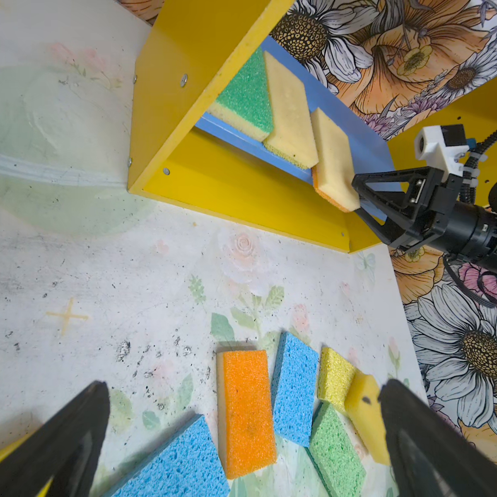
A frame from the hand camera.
To aim the arm at the green sponge at (332,452), jog it 12 cm to the right and 34 cm down.
The TCP must translate sideways to align with the pale tan sponge at (290,140), by 5 cm to the right.
To line the gripper up with the blue sponge at (293,380), it needs to move 7 cm to the right.
The along-axis distance from the fingertips to the orange rectangular sponge at (246,437) works out to 12 cm.
The z-distance from the camera to the blue sponge at (293,380) is 39 cm.
